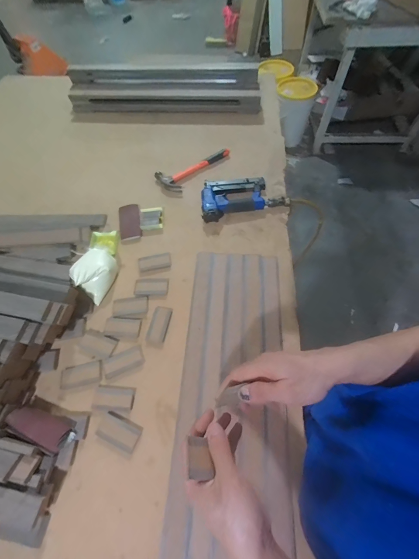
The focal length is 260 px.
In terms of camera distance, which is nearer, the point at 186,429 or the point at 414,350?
the point at 414,350

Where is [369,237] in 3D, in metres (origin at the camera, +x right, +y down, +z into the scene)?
(1.097, -0.289, 1.775)

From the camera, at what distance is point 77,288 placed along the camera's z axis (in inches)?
24.04

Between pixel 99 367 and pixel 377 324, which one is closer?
pixel 99 367

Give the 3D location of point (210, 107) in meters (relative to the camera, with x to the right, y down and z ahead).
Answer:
(0.004, -0.653, 0.984)

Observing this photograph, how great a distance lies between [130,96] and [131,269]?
783mm

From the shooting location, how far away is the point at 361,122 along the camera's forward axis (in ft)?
7.512

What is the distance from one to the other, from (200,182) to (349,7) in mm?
1763

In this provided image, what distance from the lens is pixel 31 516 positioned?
0.407m

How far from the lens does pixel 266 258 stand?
65.7cm

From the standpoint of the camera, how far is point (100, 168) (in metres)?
0.854

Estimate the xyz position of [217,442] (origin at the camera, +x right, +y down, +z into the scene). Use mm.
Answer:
(9, 188, 299)

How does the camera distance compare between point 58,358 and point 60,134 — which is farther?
point 60,134

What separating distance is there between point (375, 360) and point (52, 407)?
57.7cm

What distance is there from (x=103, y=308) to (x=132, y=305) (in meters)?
0.068

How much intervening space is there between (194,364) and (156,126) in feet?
2.761

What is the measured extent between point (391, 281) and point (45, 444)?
183.2 centimetres

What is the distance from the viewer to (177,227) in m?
0.716

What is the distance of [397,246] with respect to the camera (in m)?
1.726

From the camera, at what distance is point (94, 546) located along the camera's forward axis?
16.60 inches

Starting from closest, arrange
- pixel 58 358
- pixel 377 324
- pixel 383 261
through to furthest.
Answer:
1. pixel 58 358
2. pixel 377 324
3. pixel 383 261

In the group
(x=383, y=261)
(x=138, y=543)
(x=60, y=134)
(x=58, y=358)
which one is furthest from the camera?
(x=383, y=261)

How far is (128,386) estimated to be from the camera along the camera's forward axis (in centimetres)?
52.6
